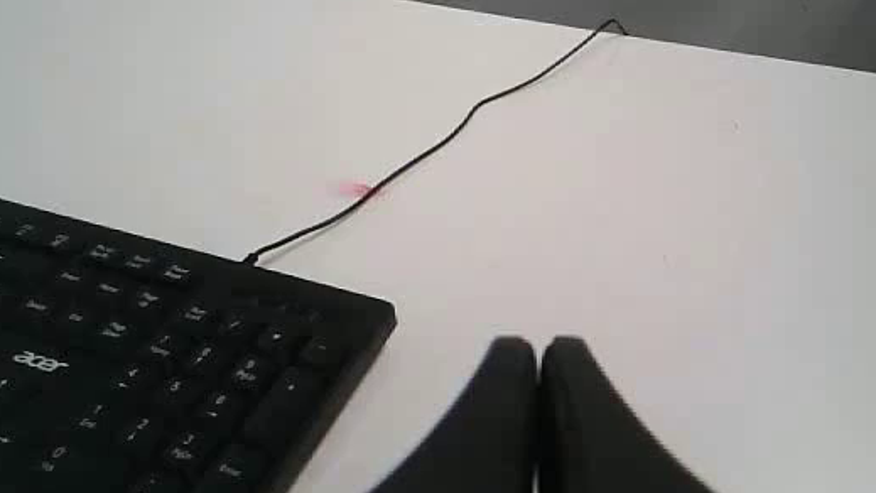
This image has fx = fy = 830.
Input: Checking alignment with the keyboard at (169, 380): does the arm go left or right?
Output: Left.
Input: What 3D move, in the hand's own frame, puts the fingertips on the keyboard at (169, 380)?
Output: Left 13.5 centimeters; down 9.9 centimeters; forward 17.5 centimeters.
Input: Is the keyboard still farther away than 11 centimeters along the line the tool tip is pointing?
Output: Yep.
